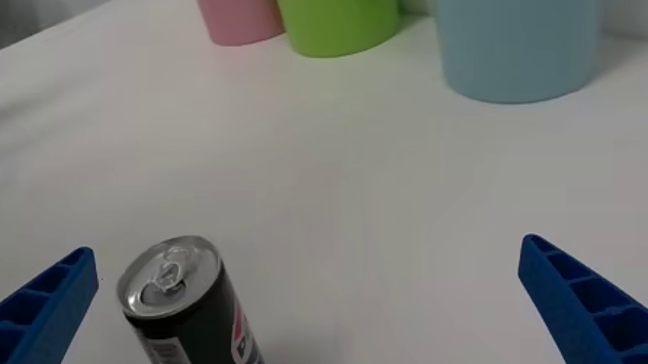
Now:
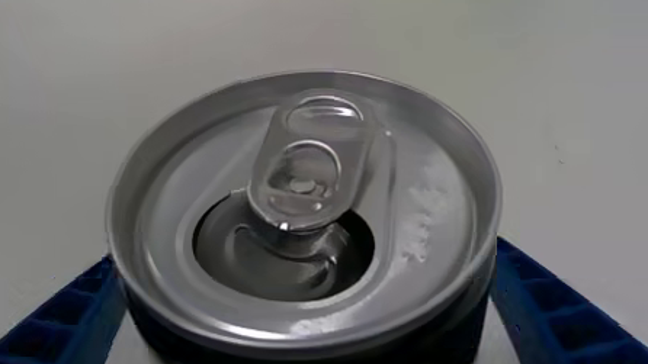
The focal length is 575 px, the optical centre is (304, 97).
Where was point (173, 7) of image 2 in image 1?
[156, 161]
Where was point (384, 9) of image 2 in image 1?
[285, 143]
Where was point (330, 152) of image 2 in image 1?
[177, 264]
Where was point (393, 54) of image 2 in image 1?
[286, 176]
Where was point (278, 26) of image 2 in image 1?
[220, 166]
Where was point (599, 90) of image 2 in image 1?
[397, 184]
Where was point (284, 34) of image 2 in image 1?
[223, 171]
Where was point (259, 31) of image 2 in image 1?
[208, 171]
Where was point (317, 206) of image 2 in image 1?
[171, 280]
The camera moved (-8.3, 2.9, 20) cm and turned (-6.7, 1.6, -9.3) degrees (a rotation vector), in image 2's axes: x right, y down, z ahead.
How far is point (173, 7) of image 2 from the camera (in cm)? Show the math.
In image 1: (156, 161)
Lens distortion: small
Without the rotation = (156, 161) rotated by (6.7, -1.6, 9.3) degrees = (136, 68)
Disparity in y = 68 - 7 = 61 px
Pixels from centre = 68 - 97 = -29 px
Depth = (focal length · move down - pixels from centre · move ahead) / disparity = (575 · 2.9 - (-29) · 20) / 61 = (1667.5 - (-580)) / 61 = 2247.5 / 61 = 36.8 cm
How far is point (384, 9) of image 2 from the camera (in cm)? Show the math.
In image 1: (285, 143)
Lens distortion: small
Without the rotation = (285, 143) rotated by (6.7, -1.6, 9.3) degrees = (267, 71)
Disparity in x = 267 - 384 = -117 px
Pixels from centre = 267 - 304 = -37 px
Depth = (focal length · move right - pixels from centre · move ahead) / disparity = (575 · (-8.3) - (-37) · 20) / (-117) = (-4772.5 - (-740)) / (-117) = -4032.5 / (-117) = 34.5 cm
